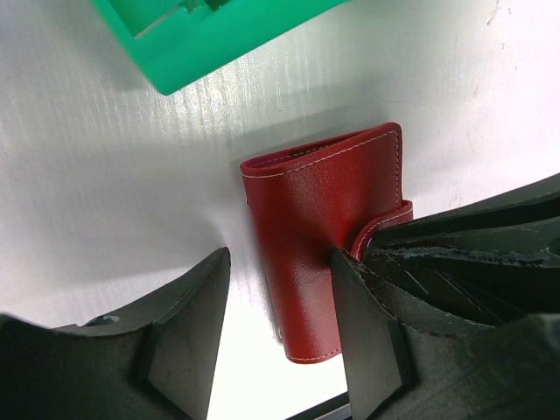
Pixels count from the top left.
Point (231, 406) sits 18.3 cm from the camera.
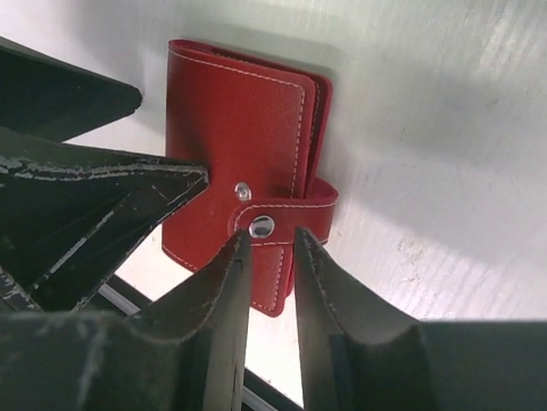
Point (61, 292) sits 15.6 cm from the camera.
